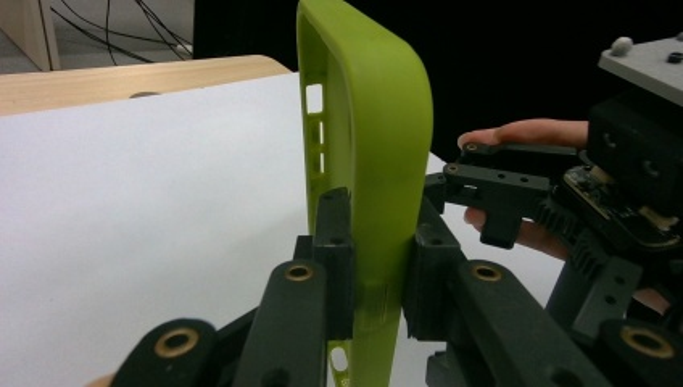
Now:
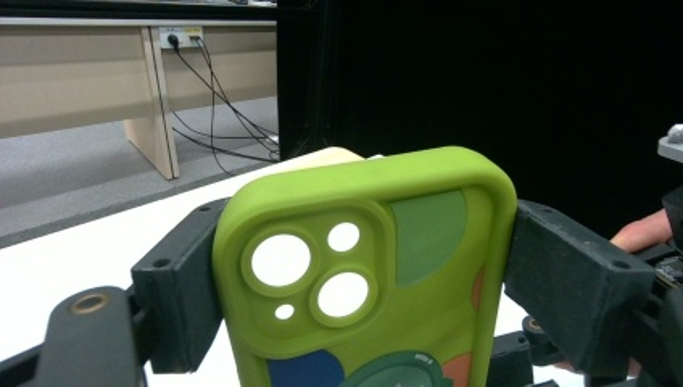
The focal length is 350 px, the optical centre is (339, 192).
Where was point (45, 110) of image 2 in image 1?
out of view
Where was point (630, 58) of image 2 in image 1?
[544, 27]
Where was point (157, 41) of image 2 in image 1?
out of view
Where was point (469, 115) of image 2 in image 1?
hidden
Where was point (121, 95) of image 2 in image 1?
out of view
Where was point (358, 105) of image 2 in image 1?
[287, 25]
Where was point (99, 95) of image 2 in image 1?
out of view
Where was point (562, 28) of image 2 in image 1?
out of view
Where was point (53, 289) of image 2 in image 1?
out of view
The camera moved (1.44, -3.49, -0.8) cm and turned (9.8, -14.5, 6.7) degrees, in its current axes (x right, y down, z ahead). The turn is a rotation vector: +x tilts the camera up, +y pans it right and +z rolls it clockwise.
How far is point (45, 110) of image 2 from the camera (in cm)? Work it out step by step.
In image 1: out of view, so can't triangulate
Depth ≈ 124.2 cm
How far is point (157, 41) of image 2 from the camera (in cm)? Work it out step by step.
In image 1: out of view, so can't triangulate
Depth ≈ 132.6 cm
